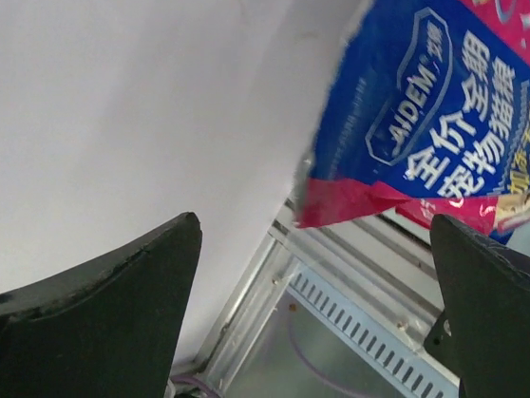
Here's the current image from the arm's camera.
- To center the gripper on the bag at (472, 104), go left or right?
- Right.
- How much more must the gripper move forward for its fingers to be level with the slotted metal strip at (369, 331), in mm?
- 57 mm.
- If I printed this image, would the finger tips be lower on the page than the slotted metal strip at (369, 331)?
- No.
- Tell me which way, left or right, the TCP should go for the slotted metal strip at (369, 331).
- Right.
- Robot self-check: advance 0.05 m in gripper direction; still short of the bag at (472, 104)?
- Yes.
